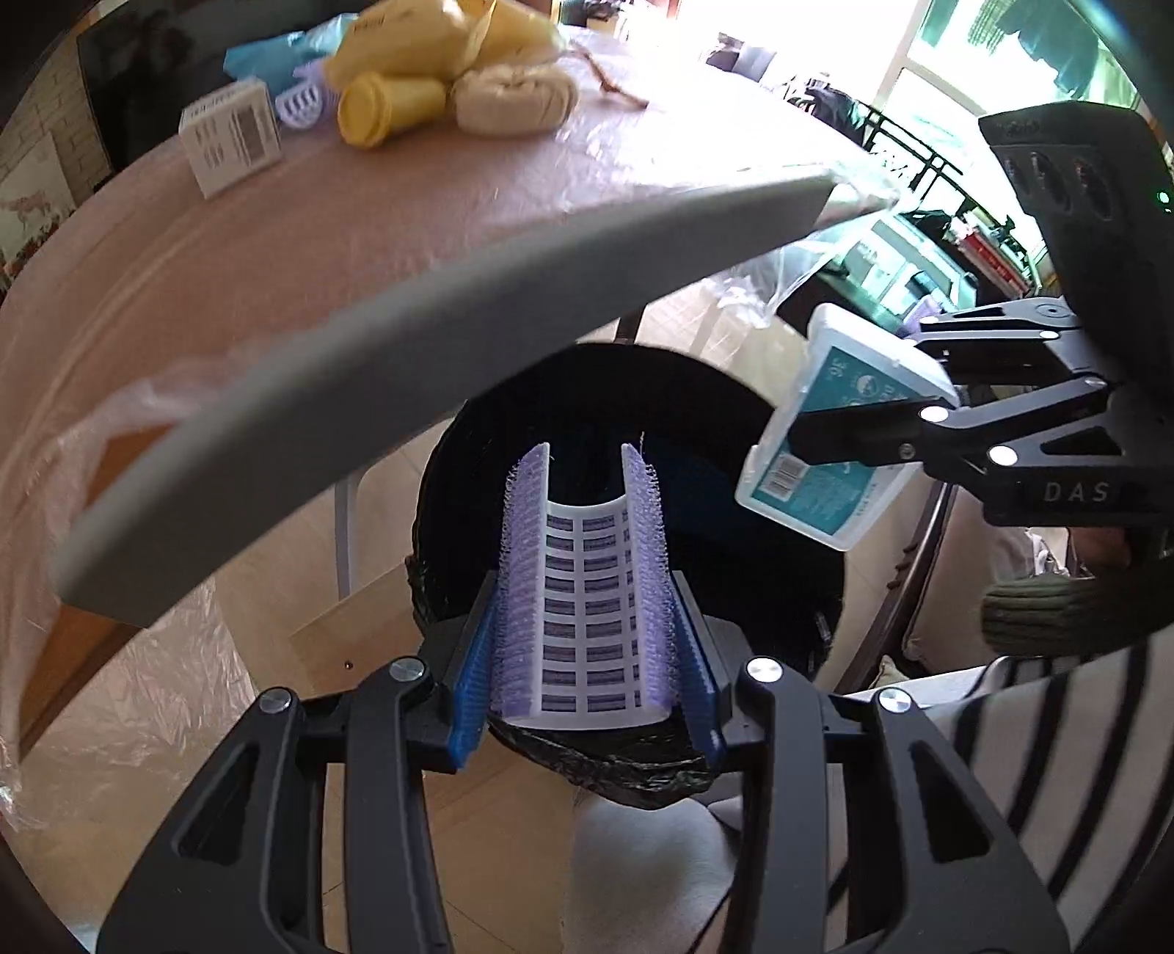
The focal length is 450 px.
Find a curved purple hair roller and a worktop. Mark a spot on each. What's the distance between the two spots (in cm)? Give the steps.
Curved purple hair roller: pixel (585, 587), depth ≈ 9.3 cm
Worktop: pixel (366, 243), depth ≈ 10.7 cm
Difference in the image plane ≈ 11.1 cm
Depth difference = 10.7 - 9.3 = 1.4 cm
Straight-line distance = √(difference in the image plane² + depth difference²) = √(11.1² + 1.4²) = 11.2 cm
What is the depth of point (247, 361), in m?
0.086
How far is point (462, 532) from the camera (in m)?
0.210
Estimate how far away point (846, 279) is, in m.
0.563
